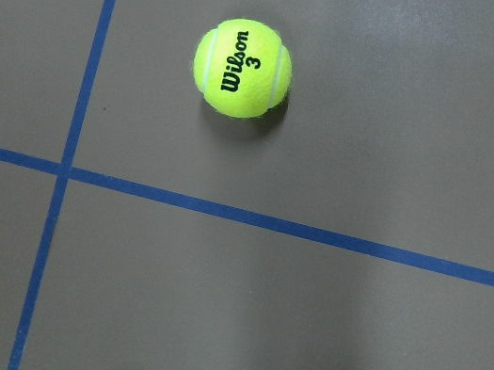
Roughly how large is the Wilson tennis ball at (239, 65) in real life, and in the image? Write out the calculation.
Actual span ≈ 6.5 cm
Opposite edges: (215, 28), (269, 109)
Span in pixels = √((269 - 215)² + (109 - 28)²) = 97 px
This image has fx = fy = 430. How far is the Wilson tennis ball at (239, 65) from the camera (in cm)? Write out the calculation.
Depth = focal length × actual span / span in pixels = 430 × 6.5 / 97 = 28.8 cm
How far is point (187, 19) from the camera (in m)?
0.356
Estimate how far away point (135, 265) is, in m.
0.346
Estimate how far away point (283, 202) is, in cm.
33.6
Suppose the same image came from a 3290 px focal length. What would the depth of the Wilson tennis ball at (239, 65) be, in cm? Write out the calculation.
Depth = focal length × actual span / span in pixels = 3290 × 6.5 / 97 = 220.5 cm
